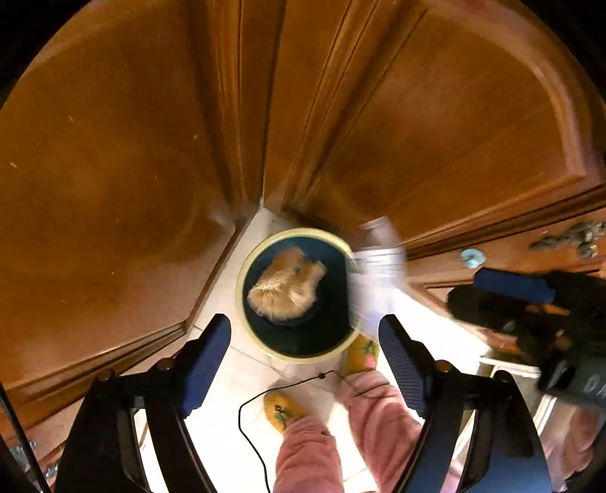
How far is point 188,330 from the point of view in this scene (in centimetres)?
47.0

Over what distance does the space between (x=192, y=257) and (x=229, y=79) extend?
24.0cm

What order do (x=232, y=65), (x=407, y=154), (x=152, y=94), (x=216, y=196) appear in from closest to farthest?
(x=152, y=94) → (x=232, y=65) → (x=407, y=154) → (x=216, y=196)

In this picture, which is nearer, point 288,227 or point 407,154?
point 407,154

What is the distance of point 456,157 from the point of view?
165mm

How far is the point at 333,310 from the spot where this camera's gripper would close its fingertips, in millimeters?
422

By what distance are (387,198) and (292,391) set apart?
1.853 feet

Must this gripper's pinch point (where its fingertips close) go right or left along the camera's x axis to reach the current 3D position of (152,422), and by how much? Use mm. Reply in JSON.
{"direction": "left", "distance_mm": 45}

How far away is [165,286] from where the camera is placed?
256 millimetres

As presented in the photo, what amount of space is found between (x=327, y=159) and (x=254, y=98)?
0.420ft

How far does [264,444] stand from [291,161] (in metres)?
0.76

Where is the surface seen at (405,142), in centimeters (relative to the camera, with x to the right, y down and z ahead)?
(10.0, -10.9, 18.9)

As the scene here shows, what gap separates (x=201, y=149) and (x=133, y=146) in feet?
0.27

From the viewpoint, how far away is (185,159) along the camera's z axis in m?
0.16

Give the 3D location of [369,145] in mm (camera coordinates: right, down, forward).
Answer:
(72, -118, 223)

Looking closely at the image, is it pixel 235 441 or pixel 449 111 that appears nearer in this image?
pixel 449 111

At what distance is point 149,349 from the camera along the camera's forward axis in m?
0.27

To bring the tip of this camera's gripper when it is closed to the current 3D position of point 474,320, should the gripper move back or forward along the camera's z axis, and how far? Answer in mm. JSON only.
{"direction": "back", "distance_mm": 42}

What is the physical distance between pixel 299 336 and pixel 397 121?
0.47 metres

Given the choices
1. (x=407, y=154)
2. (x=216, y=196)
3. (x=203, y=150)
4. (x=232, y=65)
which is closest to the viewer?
(x=232, y=65)

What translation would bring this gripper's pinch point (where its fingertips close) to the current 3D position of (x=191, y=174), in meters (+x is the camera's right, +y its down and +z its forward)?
(-0.096, -0.107, 0.050)

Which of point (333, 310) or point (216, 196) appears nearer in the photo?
point (216, 196)

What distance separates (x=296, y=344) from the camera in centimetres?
48.0

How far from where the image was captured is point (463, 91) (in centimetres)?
10.3

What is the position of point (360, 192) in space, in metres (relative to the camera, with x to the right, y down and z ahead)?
(0.083, -0.090, 0.316)

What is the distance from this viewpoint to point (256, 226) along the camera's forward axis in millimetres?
620

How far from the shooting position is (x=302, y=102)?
8.06 inches
